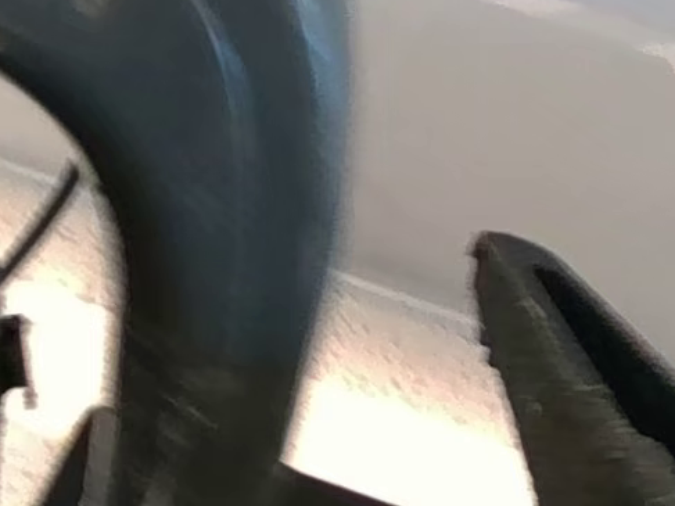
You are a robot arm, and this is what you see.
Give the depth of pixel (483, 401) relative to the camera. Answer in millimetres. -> About 354 millimetres.
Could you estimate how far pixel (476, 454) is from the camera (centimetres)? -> About 33.8 centimetres.
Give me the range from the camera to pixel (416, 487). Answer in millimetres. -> About 315 millimetres.
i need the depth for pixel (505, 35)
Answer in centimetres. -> About 31.6 centimetres.
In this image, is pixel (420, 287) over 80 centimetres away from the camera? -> No.
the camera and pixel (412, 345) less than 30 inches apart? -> Yes.
